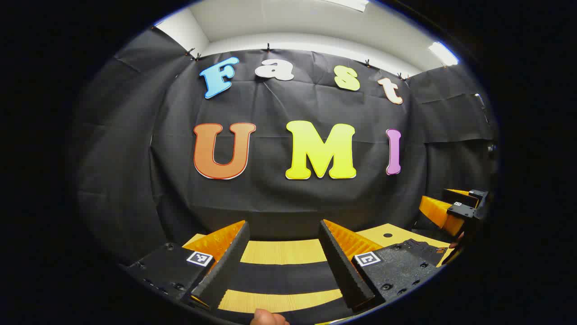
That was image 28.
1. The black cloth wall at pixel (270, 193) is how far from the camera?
Close to 56.3 centimetres.
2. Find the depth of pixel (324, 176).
Roughly 60.1 centimetres from the viewpoint.
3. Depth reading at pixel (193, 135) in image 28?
Somewhere near 55.2 centimetres.
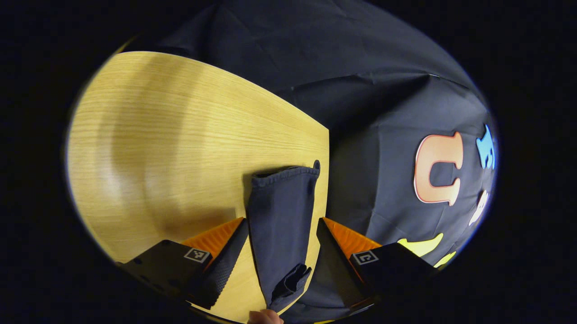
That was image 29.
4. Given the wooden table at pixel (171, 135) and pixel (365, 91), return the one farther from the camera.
Pixel (365, 91) lies farther out.
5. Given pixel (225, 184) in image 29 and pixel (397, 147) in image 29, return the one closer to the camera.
Should be pixel (225, 184) in image 29.
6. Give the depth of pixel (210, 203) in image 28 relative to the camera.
Maybe 52.9 centimetres.
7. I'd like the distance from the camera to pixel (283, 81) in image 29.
I'd estimate 50.9 centimetres.
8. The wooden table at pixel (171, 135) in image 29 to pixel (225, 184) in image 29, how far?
Somewhere around 8.3 centimetres.
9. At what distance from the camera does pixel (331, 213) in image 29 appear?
About 49.9 centimetres from the camera.
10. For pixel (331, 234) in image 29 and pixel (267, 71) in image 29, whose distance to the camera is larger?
Probably pixel (267, 71) in image 29.
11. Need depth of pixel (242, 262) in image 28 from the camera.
Depth: 37.5 centimetres.
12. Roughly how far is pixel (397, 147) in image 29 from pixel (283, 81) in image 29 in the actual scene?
Estimated: 52.6 centimetres.
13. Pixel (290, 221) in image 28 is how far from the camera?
Its depth is about 57.0 centimetres.
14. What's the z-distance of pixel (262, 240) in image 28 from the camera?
It's about 55.7 centimetres away.
